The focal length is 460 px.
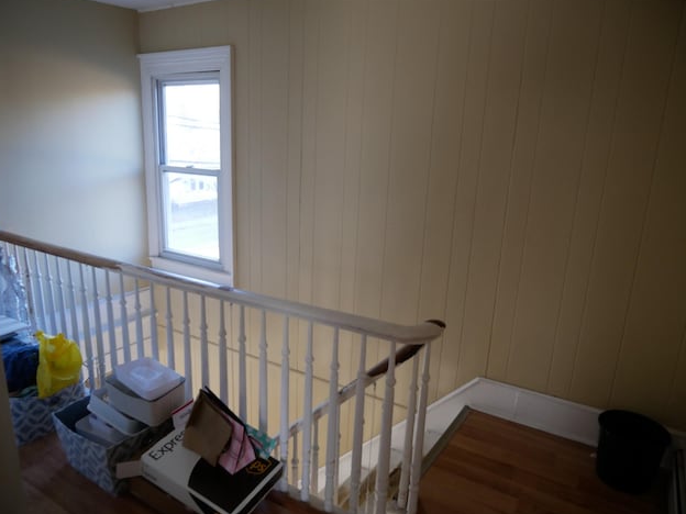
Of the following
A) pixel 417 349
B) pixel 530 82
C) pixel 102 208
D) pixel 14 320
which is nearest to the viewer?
pixel 417 349

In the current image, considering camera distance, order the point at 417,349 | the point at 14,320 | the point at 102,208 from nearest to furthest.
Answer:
the point at 417,349
the point at 14,320
the point at 102,208

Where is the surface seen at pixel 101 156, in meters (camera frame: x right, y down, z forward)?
(-1.79, -0.75, 3.44)

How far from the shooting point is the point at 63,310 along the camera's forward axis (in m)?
2.57

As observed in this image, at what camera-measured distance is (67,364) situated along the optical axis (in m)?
2.20

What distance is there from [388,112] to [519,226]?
959mm

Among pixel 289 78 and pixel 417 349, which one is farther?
pixel 289 78

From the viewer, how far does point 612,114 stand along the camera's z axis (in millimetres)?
2088

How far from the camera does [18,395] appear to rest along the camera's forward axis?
2.15 meters

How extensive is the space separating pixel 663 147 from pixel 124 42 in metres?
3.55

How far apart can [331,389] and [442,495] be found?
799mm

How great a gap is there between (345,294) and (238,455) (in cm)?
140

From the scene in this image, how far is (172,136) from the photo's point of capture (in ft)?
11.9

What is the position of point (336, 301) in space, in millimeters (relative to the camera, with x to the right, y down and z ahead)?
(-39, 287, 2989)

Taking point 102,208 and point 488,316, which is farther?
point 102,208

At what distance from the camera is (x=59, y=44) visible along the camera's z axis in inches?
121

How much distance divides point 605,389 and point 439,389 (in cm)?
86

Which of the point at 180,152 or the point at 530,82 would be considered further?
the point at 180,152

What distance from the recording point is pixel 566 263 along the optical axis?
7.48 feet

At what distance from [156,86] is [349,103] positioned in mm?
1735

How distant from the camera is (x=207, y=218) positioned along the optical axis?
361 cm

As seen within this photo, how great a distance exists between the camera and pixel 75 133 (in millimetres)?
3254

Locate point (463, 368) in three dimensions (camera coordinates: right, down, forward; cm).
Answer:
(69, 64, 265)
